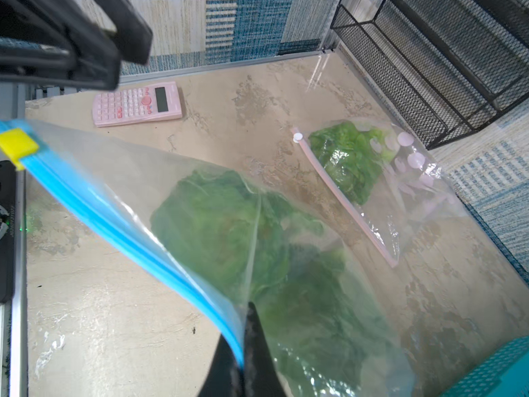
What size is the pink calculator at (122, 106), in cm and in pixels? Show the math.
Physical size ~ 16.1 cm
Edges: (91, 111), (180, 99)
Size in pixels = sqrt((180 - 91)**2 + (111 - 99)**2) = 90 px
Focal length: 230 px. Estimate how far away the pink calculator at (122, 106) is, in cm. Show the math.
Depth = focal length * physical size / size in pixels = 230 * 16.1 / 90 = 41.1 cm
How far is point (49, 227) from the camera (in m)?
0.326
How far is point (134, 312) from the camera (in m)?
0.296
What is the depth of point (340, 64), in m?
0.597
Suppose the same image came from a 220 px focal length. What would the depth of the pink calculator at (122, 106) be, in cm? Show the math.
Depth = focal length * physical size / size in pixels = 220 * 16.1 / 90 = 39.4 cm
